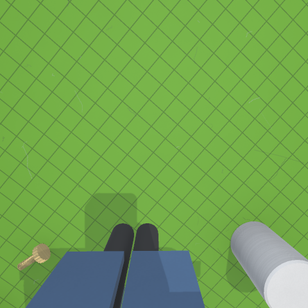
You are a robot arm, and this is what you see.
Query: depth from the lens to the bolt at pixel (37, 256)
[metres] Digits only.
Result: 0.169
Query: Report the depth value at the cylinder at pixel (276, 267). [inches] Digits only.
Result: 5.1
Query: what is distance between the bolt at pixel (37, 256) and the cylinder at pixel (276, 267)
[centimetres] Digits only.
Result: 17.3
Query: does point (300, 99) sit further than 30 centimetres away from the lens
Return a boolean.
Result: false
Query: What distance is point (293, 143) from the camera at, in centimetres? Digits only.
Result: 17.7
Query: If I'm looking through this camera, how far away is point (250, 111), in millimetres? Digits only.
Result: 173
